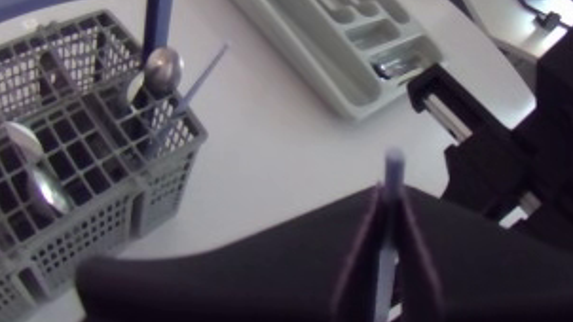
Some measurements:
Point (x=355, y=107) further away than point (x=135, y=160)? (yes/no) -> Yes.
Which has the larger distance to the camera, point (x=528, y=190) or point (x=228, y=144)? -> point (x=228, y=144)
Which of these two is further from the camera: point (x=344, y=154), point (x=203, y=175)? -> point (x=344, y=154)
please estimate depth for point (x=213, y=141)
(in centimetres) -> 44.5
